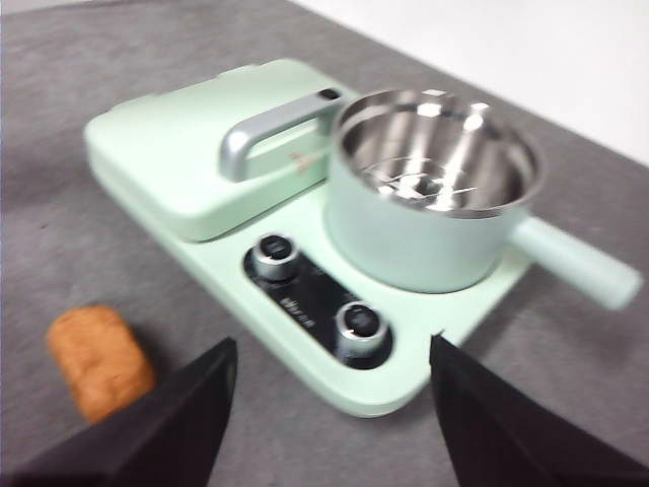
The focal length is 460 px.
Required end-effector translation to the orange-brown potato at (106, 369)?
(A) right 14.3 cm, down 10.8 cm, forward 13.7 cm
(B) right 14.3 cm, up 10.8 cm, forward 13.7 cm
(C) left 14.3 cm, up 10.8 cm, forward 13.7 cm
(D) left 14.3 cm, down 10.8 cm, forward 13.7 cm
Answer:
D
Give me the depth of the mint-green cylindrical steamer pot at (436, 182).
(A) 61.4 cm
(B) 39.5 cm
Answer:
B
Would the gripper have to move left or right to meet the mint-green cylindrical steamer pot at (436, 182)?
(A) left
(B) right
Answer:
B
